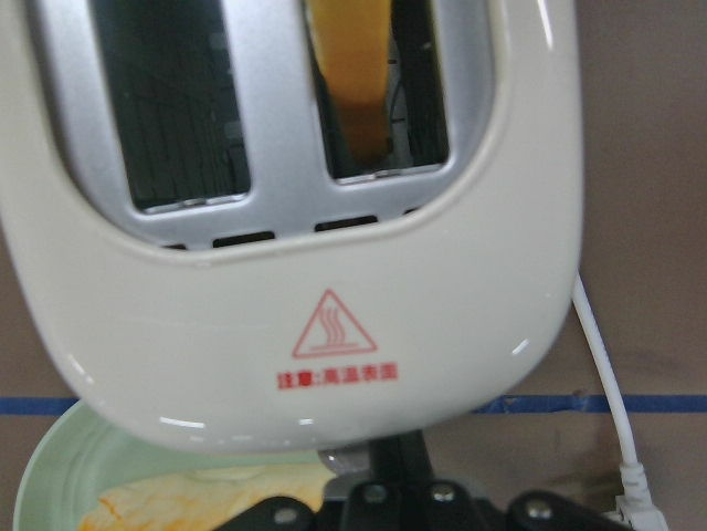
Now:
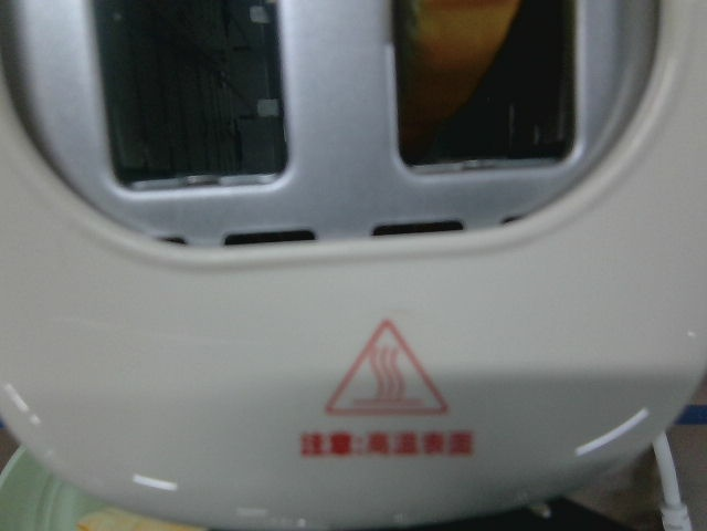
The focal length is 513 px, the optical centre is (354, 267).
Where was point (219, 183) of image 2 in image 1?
[206, 203]
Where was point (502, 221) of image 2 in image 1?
[404, 212]
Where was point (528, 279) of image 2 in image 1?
[424, 252]
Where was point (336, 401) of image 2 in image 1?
[298, 348]
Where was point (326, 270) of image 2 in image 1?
[283, 257]
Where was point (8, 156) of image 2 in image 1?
[60, 198]
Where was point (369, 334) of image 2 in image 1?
[317, 299]
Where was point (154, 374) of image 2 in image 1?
[170, 340]
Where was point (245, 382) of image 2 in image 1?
[234, 340]
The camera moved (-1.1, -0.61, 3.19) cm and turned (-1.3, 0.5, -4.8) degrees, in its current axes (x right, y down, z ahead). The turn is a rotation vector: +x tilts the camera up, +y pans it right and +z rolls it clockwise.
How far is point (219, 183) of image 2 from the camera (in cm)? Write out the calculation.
Match in image 1: (206, 203)
Lens distortion: small
With the camera's turn undone = (206, 203) rotated by (1.3, -0.5, 4.8) degrees = (207, 179)
Disparity in x = 207 - 219 = -12 px
Pixels from centre = 207 - 354 = -147 px
Depth = (focal length * move right - pixels from centre * move ahead) / disparity = (513 * (-1.1) - (-147) * 3.19) / (-12) = (-564.3 - (-468.93)) / (-12) = -95.37 / (-12) = 7.9 cm
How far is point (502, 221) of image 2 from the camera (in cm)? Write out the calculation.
Match in image 1: (404, 212)
Lens distortion: small
With the camera's turn undone = (404, 212) rotated by (1.3, -0.5, 4.8) degrees = (405, 204)
Disparity in x = 405 - 502 = -97 px
Pixels from centre = 405 - 354 = 51 px
Depth = (focal length * move right - pixels from centre * move ahead) / disparity = (513 * (-1.1) - 51 * 3.19) / (-97) = (-564.3 - 162.69) / (-97) = -726.99 / (-97) = 7.5 cm
